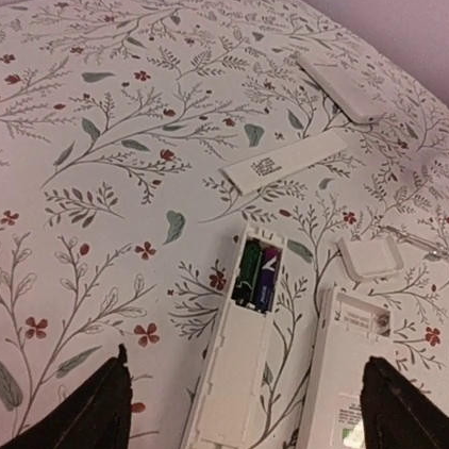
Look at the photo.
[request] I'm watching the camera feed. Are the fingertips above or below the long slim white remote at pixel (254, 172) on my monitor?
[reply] In the frame, the fingertips are below the long slim white remote at pixel (254, 172).
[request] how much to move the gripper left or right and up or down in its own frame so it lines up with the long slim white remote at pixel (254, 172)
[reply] Aligning the claw with the long slim white remote at pixel (254, 172) in the gripper's frame takes 0.006 m right and 0.022 m down.
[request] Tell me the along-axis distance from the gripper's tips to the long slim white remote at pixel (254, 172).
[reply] Ignoring sideways offset, the long slim white remote at pixel (254, 172) is ahead of the fingertips along the tool axis by 0.207 m.
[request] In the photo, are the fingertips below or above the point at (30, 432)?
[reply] The fingertips appear above the point at (30, 432) in the photo.
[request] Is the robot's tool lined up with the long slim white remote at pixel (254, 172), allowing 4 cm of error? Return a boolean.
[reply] true
